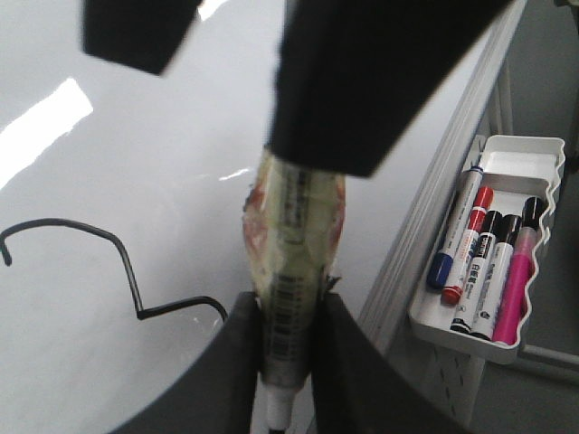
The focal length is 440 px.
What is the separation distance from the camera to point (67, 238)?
0.175 metres

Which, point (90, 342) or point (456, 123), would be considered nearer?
point (90, 342)

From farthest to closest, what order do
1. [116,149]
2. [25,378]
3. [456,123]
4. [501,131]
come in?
[501,131] → [456,123] → [116,149] → [25,378]

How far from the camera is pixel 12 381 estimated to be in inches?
5.89

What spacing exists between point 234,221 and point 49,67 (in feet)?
0.355

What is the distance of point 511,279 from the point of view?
39.0cm

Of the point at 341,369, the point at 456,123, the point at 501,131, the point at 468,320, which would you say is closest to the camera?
the point at 341,369

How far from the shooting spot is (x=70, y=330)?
16.3 centimetres

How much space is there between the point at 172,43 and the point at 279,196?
4.6 centimetres

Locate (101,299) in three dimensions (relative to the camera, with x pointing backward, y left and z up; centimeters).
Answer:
(-17.1, 7.2, -3.8)

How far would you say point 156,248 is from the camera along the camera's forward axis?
18.8 cm

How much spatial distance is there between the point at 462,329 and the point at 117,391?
29.6cm

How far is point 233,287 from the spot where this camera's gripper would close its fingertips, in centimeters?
8.3

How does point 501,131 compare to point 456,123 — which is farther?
point 501,131

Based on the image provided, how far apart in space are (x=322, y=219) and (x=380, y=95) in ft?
0.135

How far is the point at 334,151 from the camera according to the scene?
61mm

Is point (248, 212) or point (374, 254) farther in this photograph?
point (374, 254)

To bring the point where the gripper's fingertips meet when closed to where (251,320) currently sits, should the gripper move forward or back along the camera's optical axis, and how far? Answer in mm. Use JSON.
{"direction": "back", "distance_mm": 21}

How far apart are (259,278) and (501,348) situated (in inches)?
12.39

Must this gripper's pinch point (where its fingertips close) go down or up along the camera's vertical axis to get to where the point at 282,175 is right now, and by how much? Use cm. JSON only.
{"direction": "up", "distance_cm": 3.7}

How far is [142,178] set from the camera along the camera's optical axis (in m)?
0.198

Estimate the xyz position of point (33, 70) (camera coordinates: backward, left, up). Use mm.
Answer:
(-199, 113, 57)

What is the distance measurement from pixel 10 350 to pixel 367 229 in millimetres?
169

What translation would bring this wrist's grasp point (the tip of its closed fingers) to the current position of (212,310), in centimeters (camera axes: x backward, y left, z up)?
(-7.1, 3.2, -1.4)

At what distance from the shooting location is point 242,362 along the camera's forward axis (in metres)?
0.079

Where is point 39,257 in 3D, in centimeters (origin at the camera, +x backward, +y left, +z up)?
(-16.9, 9.4, -2.2)

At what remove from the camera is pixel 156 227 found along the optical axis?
19.2cm
